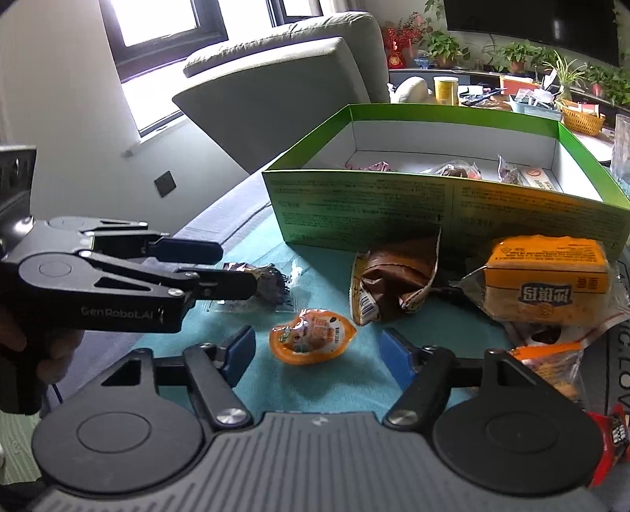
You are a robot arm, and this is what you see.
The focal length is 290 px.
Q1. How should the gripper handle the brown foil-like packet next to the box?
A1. Grip it gently around the middle so the wrapper doesn't tear and the contents don't get crushed.

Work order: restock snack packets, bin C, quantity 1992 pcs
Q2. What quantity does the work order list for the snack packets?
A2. 1992 pcs

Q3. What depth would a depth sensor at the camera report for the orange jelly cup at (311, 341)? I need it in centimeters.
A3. Approximately 14 cm

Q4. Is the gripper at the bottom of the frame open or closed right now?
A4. It's open, with a gap between its two blue-tipped fingers.

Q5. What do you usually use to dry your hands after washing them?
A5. A towel

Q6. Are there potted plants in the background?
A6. Yes, there are several by the TV.

